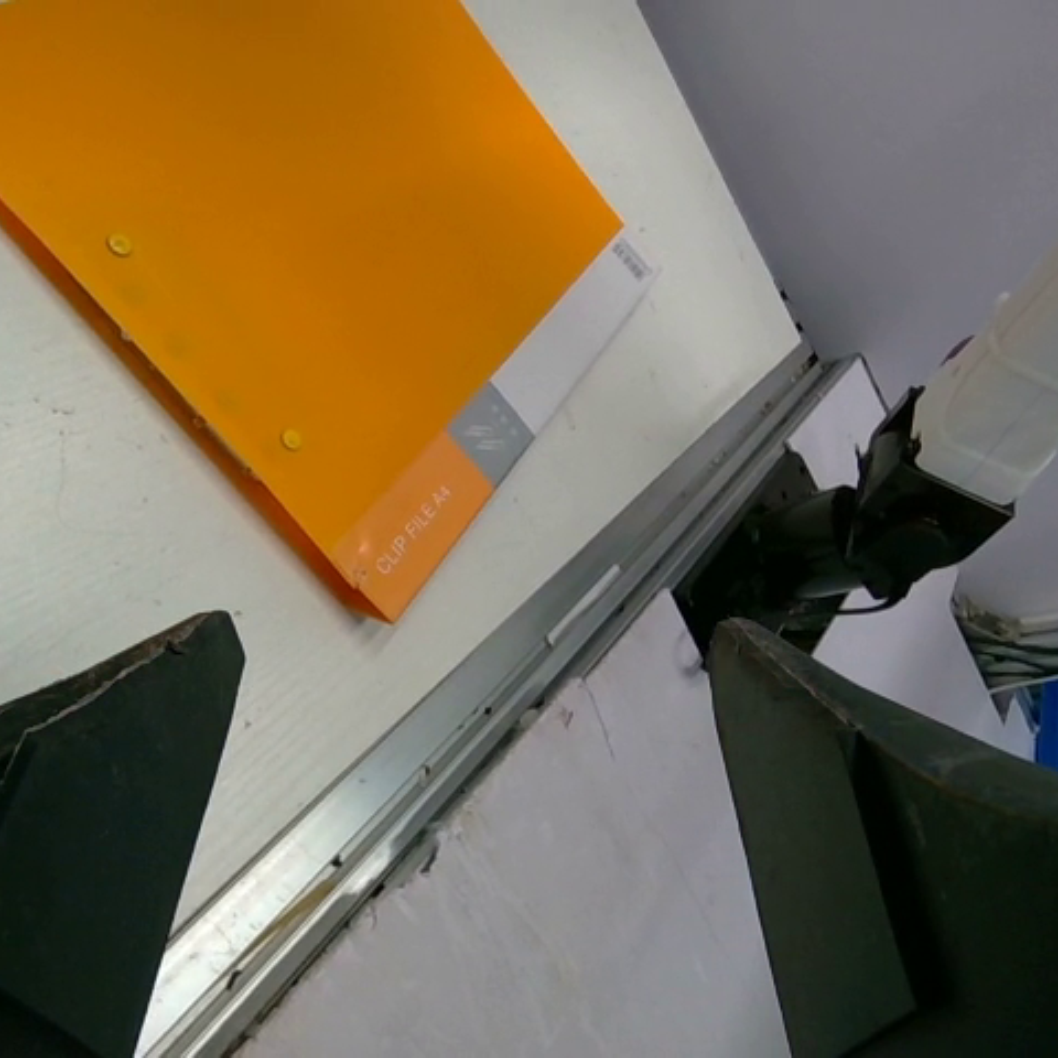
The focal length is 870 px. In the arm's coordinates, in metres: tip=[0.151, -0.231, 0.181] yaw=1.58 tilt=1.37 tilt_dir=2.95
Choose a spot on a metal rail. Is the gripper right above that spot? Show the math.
Metal rail: at (541, 640)
Going straight down, the gripper lands at: (105, 748)
Error right in the picture ≈ 0.188 m
Error up in the picture ≈ 0.072 m
Picture right, in the arm's axes = (cos(yaw), sin(yaw)) = (cos(1.58), sin(1.58)) = (-0.009, 1.000)
Picture up, in the arm's axes = (-sin(yaw), cos(yaw)) = (-1.000, -0.009)
Move = error right × picture right + error up × picture up = 0.188 × (-0.009, 1.000) + 0.072 × (-1.000, -0.009) = (-0.074, 0.187) m
New position = tip + move = (0.151, -0.231) + (-0.074, 0.187) = (0.077, -0.044) m
Length of the move = √((-0.074)² + 0.187²) = 0.201 m
Lined up (within 0.02 m)? 0.201 ≥ 0.02, so no
